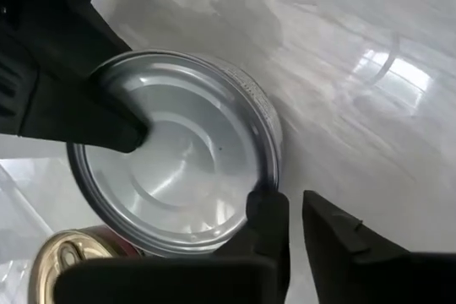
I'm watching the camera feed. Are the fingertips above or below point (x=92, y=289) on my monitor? above
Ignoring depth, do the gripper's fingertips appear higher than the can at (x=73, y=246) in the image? yes
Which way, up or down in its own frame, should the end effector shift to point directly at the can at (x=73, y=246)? down
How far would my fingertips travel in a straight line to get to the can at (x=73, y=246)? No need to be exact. 11 cm
